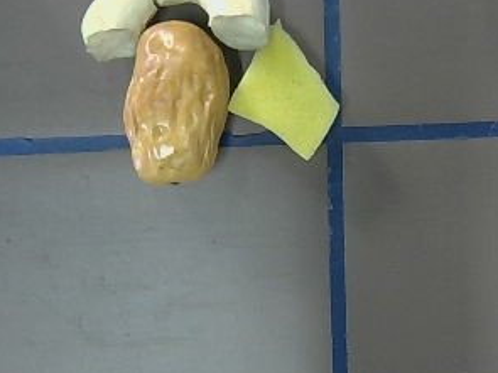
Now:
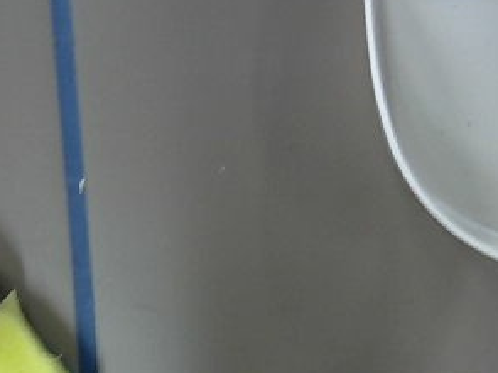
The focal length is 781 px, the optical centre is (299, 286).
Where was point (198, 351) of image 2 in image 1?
[424, 81]
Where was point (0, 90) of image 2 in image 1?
out of view
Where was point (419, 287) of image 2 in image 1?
out of view
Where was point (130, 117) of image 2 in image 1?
out of view
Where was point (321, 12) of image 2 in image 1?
out of view
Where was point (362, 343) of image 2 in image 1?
out of view
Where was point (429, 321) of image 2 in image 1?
out of view
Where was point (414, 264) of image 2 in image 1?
out of view
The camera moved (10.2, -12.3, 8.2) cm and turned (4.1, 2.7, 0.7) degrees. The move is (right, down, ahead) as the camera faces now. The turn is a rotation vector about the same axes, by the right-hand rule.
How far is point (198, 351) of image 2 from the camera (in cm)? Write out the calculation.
Same point in image 1: (424, 81)
Lens distortion: small
Corrected for the turn = (424, 81) rotated by (-4.1, -2.7, -0.7) degrees = (383, 140)
Parallax in y = 140 - 351 = -211 px
Pixels from centre = 140 - 286 = -146 px
Depth = (focal length * move down - pixels from centre * move ahead) / parallax = (781 * (-12.3) - (-146) * 8.2) / (-211) = (-9606.3 - (-1197.2)) / (-211) = -8409.1 / (-211) = 39.9 cm
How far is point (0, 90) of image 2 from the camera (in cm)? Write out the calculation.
Same point in image 1: out of view, so can't triangulate
Depth by eye ≈ 37.3 cm
